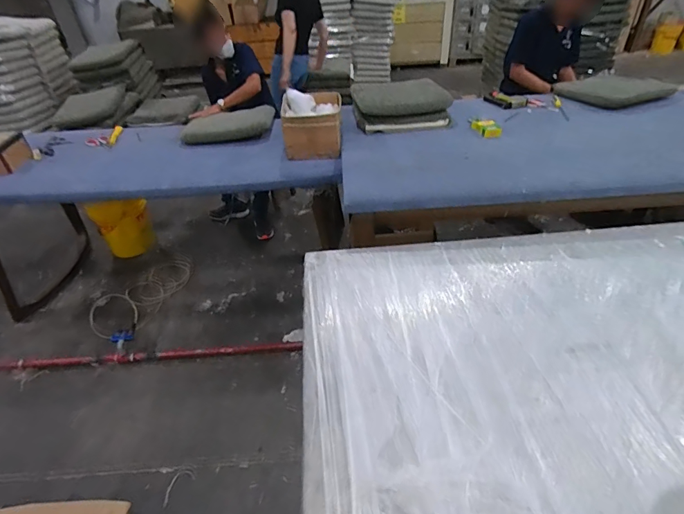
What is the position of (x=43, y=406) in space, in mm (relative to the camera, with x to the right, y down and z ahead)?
(-1262, 631, 1719)

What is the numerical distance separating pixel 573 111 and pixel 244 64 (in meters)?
1.773

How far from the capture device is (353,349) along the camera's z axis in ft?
3.469

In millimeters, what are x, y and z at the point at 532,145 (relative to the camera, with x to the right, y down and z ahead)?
(802, -472, 1717)

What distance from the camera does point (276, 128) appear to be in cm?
207.5

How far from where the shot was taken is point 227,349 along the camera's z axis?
6.246 ft

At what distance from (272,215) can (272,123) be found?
0.806 m

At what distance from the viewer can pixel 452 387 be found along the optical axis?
96.4 cm

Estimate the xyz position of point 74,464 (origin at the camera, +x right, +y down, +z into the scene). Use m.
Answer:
(-0.984, 0.761, 1.493)

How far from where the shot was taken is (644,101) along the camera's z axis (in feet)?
6.347

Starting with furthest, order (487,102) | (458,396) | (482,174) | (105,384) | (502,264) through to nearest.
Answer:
(487,102) > (105,384) > (482,174) > (502,264) > (458,396)

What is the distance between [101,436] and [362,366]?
122.0 centimetres

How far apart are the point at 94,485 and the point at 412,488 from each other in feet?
4.062

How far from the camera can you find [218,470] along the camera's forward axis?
4.818 feet

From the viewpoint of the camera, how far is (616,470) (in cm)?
79.9

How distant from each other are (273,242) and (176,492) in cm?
149.5

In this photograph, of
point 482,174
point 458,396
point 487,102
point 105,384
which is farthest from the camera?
point 487,102

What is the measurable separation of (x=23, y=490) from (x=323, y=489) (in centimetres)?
126.8

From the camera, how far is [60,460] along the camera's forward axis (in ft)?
4.921

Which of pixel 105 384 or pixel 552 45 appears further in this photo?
pixel 552 45

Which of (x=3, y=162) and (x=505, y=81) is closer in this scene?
(x=3, y=162)

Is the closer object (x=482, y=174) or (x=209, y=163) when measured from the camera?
(x=482, y=174)

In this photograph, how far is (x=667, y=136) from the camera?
1662mm
